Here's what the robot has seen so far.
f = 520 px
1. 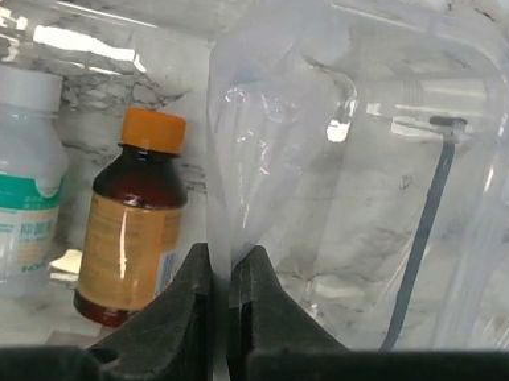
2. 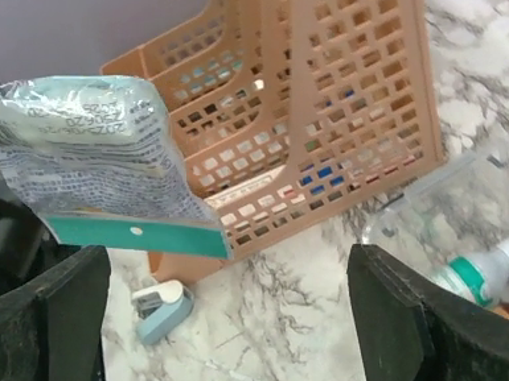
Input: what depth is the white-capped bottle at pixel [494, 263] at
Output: Roughly 16.4 inches.
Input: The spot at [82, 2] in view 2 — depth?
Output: Roughly 26.2 inches.
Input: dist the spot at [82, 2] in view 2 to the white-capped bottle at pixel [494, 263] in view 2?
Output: Roughly 22.5 inches.
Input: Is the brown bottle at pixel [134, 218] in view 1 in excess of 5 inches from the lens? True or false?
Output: True.
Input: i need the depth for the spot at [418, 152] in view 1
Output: Roughly 11.5 inches.
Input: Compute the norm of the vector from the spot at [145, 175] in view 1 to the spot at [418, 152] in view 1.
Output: Roughly 6.0 inches.
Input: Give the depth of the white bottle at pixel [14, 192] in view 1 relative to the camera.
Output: Roughly 8.6 inches.
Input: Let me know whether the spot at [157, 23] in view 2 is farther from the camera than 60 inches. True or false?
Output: False.
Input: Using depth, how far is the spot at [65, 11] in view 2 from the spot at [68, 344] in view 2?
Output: Roughly 25.6 inches.
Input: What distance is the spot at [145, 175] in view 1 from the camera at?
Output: Roughly 9.1 inches.
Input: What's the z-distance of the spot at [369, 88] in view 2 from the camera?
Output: Roughly 17.0 inches.
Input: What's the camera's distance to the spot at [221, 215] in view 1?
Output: Roughly 4.9 inches.
